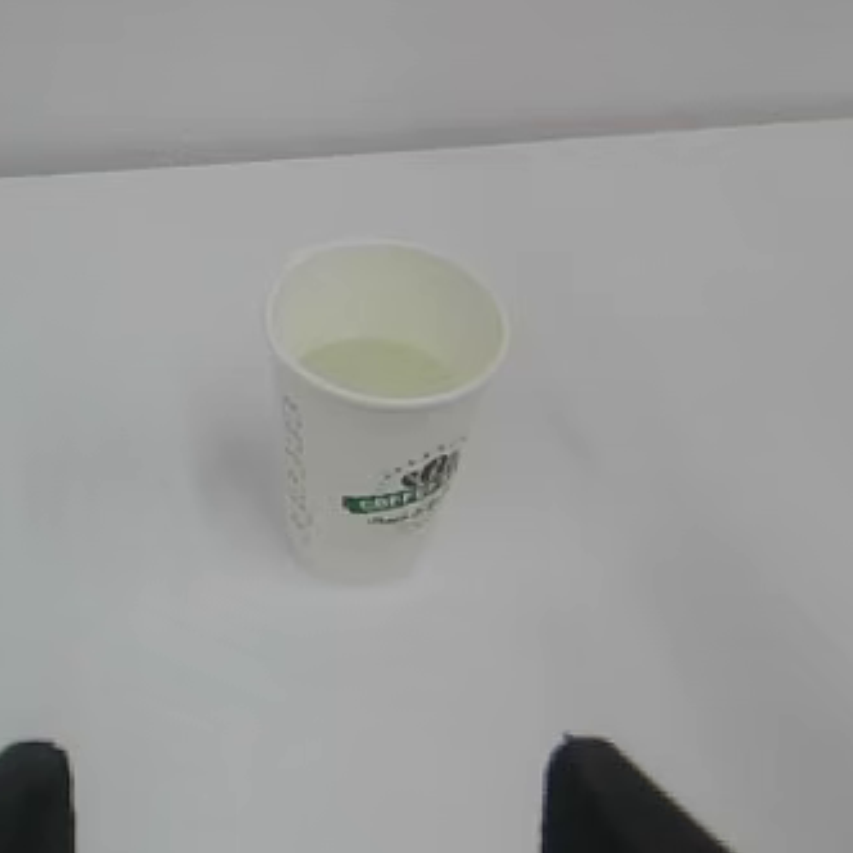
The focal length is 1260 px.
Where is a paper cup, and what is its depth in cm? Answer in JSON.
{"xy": [373, 427], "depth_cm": 41.3}
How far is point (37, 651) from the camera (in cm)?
47.1
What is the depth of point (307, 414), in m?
0.421
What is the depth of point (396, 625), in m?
0.489
